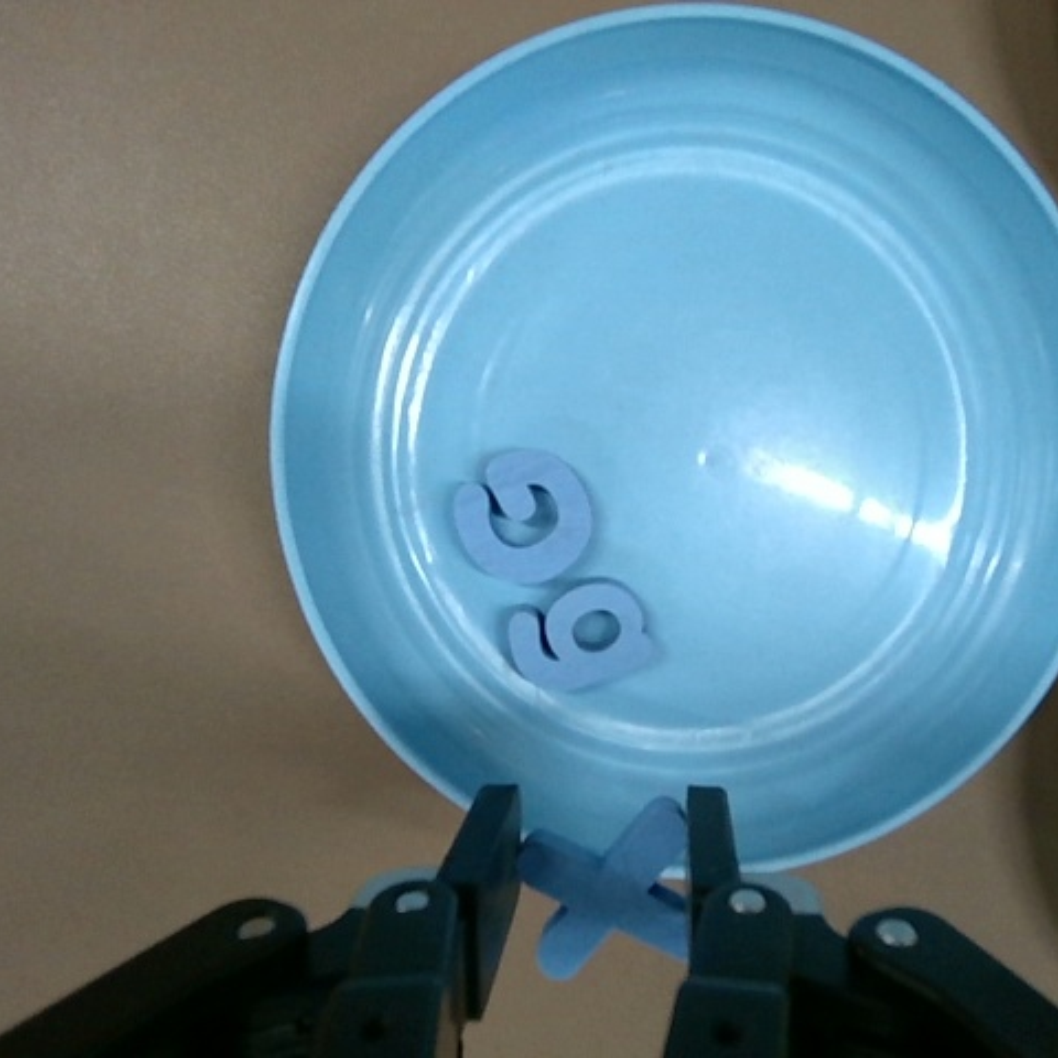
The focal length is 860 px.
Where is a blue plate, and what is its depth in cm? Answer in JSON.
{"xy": [827, 265], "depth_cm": 21.7}
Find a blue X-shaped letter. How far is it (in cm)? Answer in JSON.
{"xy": [605, 884], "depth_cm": 14.7}
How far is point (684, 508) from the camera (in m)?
0.217
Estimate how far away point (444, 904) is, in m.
0.121
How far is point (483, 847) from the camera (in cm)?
13.9
